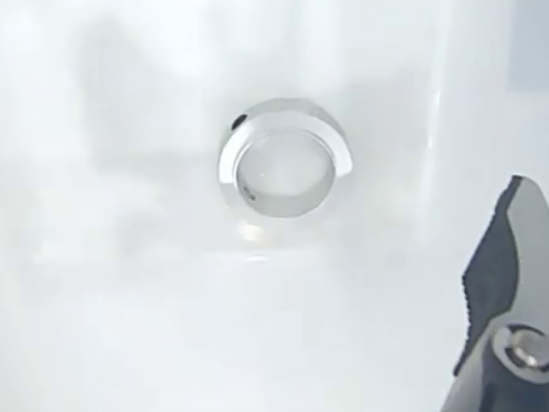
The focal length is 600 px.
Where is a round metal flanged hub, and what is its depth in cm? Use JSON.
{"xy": [281, 159], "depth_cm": 22.3}
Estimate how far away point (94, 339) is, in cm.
27.7
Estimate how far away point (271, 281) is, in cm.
25.3
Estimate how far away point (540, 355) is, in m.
0.078
